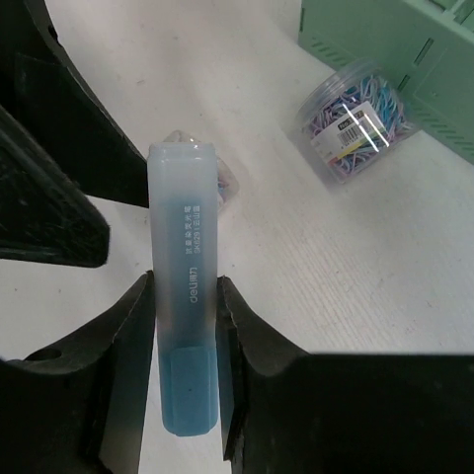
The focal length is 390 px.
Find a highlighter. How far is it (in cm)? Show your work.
Location: (182, 217)
Edges: (181, 142), (193, 436)
Size in the image = √((193 - 181)² + (436 - 142)²) = 294 px
True size ≈ 10.8 cm
Depth = focal length × true size / size in the image = 390 × 10.8 / 294 = 14.3 cm
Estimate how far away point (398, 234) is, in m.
0.26
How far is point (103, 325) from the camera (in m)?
0.10
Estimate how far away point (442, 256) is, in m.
0.26
